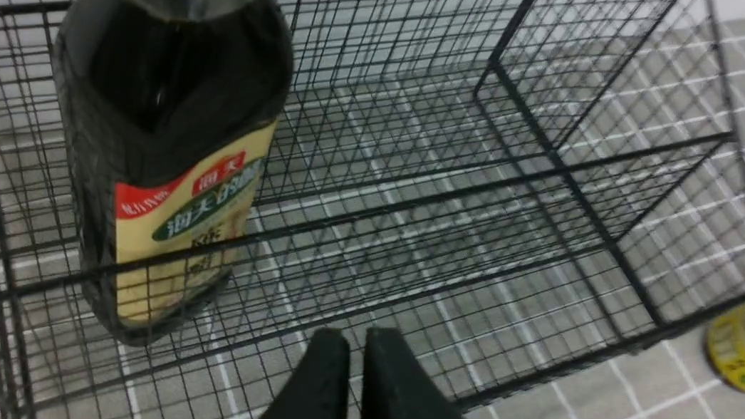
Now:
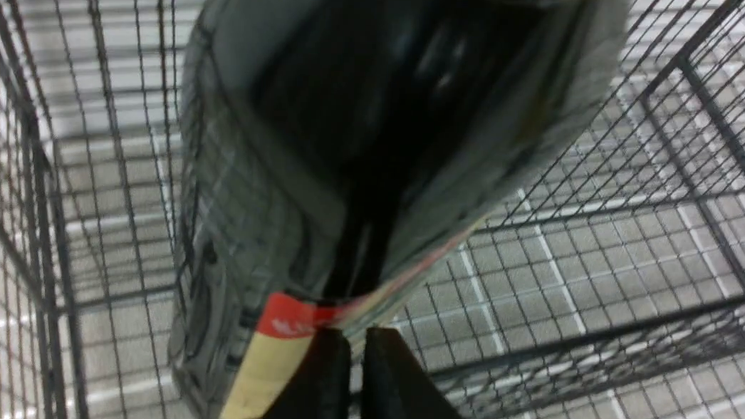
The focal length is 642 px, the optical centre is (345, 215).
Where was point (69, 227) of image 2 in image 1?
[3, 197]
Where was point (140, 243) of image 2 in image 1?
[58, 207]
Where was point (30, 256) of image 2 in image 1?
out of view
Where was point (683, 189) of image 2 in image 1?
[505, 152]
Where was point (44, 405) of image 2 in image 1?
out of view
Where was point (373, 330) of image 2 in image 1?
on the gripper
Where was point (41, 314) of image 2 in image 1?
out of view
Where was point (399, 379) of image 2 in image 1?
on the gripper
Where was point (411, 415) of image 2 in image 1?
on the gripper
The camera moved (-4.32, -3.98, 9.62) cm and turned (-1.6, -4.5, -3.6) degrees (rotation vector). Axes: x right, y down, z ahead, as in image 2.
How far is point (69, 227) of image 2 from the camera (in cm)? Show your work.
Match in image 1: (3, 197)
Lens distortion: small
Without the rotation = (3, 197) rotated by (1.6, 4.5, 3.6) degrees = (67, 161)
Shift in y = 161 - 227 = -66 px
Pixels from centre = 161 - 215 = -54 px
Depth = (focal length · move down - pixels from centre · move ahead) / shift = (642 · (-3.98) - (-54) · 9.62) / (-66) = (-2555.16 - (-519.48)) / (-66) = -2035.68 / (-66) = 30.8 cm
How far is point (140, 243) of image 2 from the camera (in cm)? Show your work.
Match in image 1: (58, 207)
Lens distortion: small
Without the rotation = (58, 207) rotated by (1.6, 4.5, 3.6) degrees = (118, 174)
Shift in y = 174 - 243 = -69 px
Pixels from centre = 174 - 215 = -41 px
Depth = (focal length · move down - pixels from centre · move ahead) / shift = (642 · (-3.98) - (-41) · 9.62) / (-69) = (-2555.16 - (-394.42)) / (-69) = -2160.74 / (-69) = 31.3 cm
